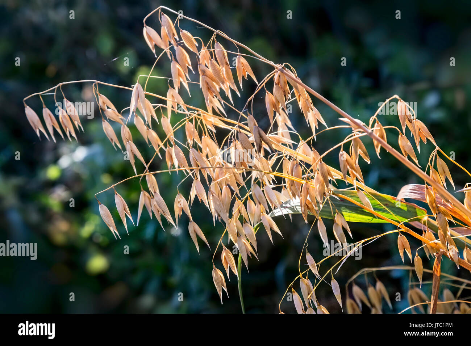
how far away is the thin stalk near (240, 281) from the golden oat husk near (122, 209)
Answer: ~7.0 centimeters
What is the depth value of the golden oat husk near (122, 209)?
Answer: ~23.0 centimeters
I need to know: is the spot at (210, 144) nearer the camera than the spot at (309, 202) is?
Answer: no
The thin stalk near (240, 281) is how far from the camera?
Answer: ~21.8 centimeters
Depth reading at the spot at (157, 34)?
Answer: ~23.1 centimeters
